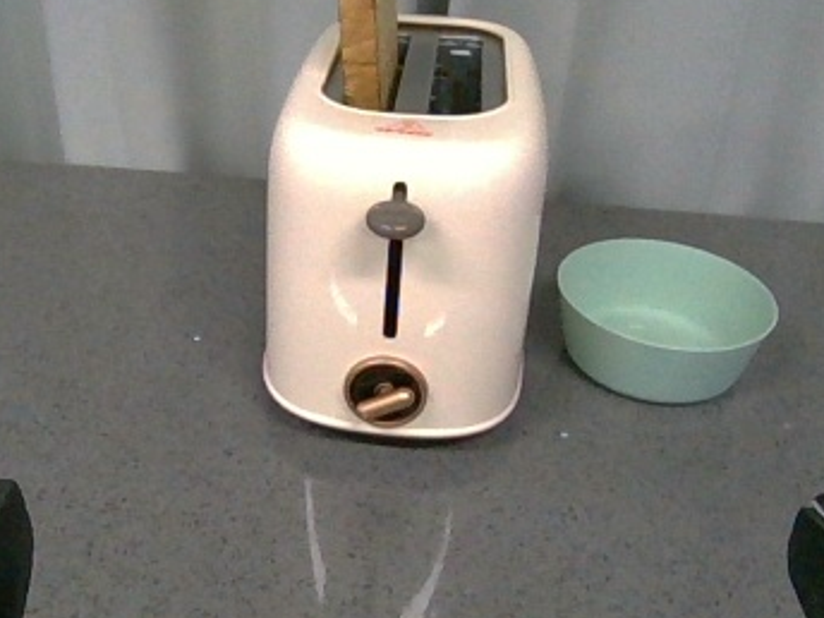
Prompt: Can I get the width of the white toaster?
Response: ~4.8 inches

